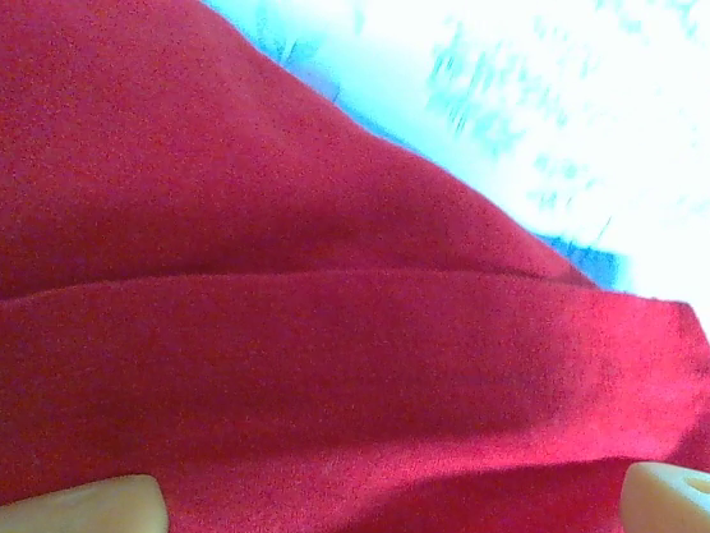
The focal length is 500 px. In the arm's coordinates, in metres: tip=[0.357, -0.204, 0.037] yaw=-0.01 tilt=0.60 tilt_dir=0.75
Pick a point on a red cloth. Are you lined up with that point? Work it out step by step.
Red cloth: pixel (386, 408)
Where the gripper would land if lowered straight down: (373, 478)
Gap right in the picture: about 0.004 m
Gap up in the picture: about 0.013 m
Picture right, in the arm's axes = (cos(yaw), sin(yaw)) = (cos(-0.01), sin(-0.01)) = (1.000, -0.010)
Picture up, in the arm's axes = (-sin(yaw), cos(yaw)) = (0.010, 1.000)
Move = gap right * picture right + gap up * picture up = 0.004 * (1.000, -0.010) + 0.013 * (0.010, 1.000) = (0.004, 0.013) m
Goal = tip + move = (0.357, -0.204) + (0.004, 0.013) = (0.361, -0.191) m
Length of the move = sqrt(0.004^2 + 0.013^2) = 0.014 m
Lined up (within 0.02 m)? 0.014 < 0.02, so yes
